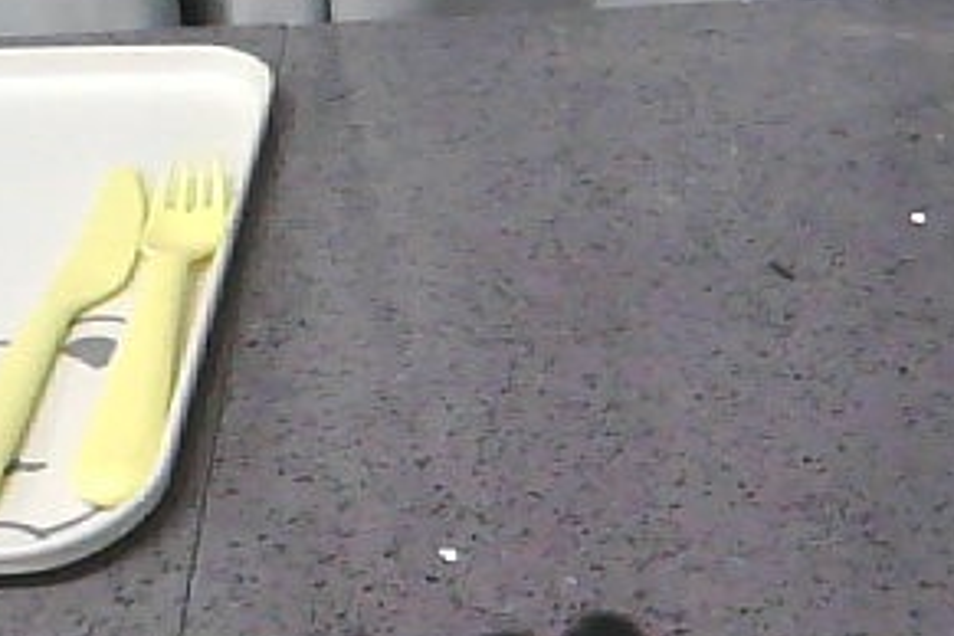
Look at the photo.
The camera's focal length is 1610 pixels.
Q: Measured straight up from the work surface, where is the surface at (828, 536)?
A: Around 0.0 cm
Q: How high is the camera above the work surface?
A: Around 28.7 cm
